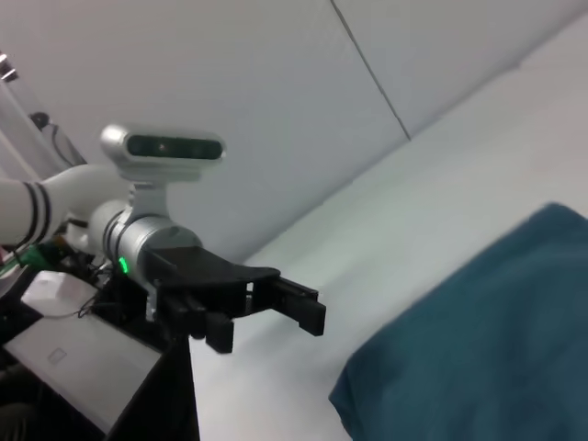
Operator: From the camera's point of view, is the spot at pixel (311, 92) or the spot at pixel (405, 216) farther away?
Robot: spot at pixel (311, 92)
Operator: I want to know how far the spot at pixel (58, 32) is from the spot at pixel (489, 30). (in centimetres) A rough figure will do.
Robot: 62
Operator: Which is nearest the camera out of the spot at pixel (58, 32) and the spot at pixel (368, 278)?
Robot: spot at pixel (368, 278)
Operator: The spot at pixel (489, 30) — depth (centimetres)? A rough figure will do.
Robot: 86
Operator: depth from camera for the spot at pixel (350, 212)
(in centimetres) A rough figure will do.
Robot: 76
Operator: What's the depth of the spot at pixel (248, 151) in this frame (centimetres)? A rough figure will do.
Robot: 84
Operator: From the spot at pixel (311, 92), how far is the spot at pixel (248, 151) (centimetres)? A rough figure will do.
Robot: 13
